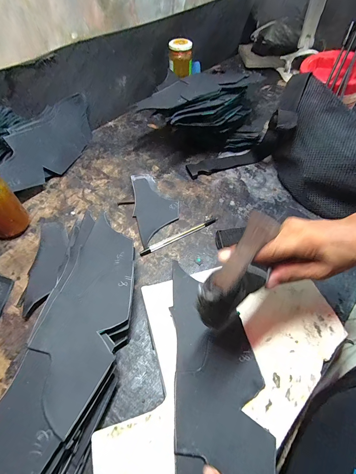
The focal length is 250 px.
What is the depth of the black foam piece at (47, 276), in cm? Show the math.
Edges: (53, 221), (26, 319)
Actual size across the line of sight ≈ 15.2 cm
Size in the image = √((53 − 26)² + (319 − 221)²) = 102 px
Distance = focal length × actual size ÷ size in the image = 250 × 15.2 ÷ 102 = 37.3 cm
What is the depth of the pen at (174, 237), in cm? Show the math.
Edges: (140, 254), (217, 218)
Actual size across the line of sight ≈ 13.7 cm
Size in the image = √((217 − 140)² + (254 − 218)²) = 85 px
Distance = focal length × actual size ÷ size in the image = 250 × 13.7 ÷ 85 = 40.3 cm
